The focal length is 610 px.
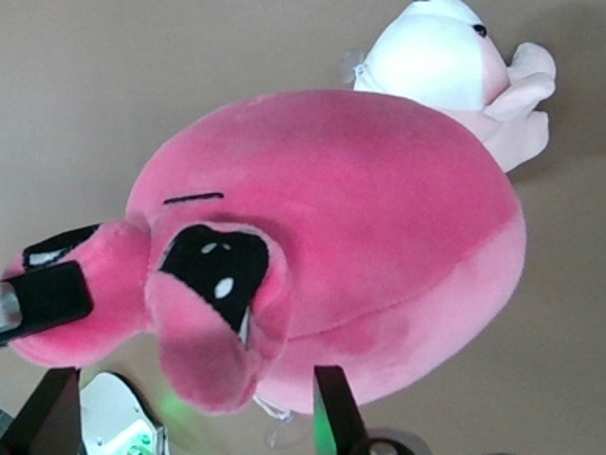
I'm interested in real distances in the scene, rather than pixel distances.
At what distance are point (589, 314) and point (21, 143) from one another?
884mm

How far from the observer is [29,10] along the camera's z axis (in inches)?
34.75

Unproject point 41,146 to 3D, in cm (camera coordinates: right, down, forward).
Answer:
(-43.5, -13.3, 96.4)

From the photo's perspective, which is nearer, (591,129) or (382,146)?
(382,146)

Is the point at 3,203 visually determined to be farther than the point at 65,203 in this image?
Yes

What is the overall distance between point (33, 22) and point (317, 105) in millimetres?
810

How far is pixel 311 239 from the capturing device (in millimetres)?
221

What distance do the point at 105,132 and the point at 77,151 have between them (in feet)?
0.273

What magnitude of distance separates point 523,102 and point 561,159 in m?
0.149

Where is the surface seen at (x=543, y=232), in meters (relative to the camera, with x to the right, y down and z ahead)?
(0.206, 0.003, 0.552)

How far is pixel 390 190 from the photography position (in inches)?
9.11

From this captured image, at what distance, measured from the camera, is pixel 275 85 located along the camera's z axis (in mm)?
663

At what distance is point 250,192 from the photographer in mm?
224

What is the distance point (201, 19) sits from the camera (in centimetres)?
69.5

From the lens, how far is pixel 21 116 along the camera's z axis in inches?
38.47

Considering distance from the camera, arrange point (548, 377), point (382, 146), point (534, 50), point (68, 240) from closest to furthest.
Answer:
point (382, 146), point (68, 240), point (534, 50), point (548, 377)

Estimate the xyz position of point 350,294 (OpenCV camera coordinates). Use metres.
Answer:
(0.016, 0.023, 0.219)

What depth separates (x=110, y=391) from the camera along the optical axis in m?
0.982

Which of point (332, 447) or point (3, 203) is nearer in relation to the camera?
point (332, 447)

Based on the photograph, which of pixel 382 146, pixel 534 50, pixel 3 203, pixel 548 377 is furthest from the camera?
pixel 3 203

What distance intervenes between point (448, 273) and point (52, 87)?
84.7 centimetres

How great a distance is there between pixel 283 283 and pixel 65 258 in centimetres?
11.1

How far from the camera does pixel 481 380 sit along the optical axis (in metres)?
0.631
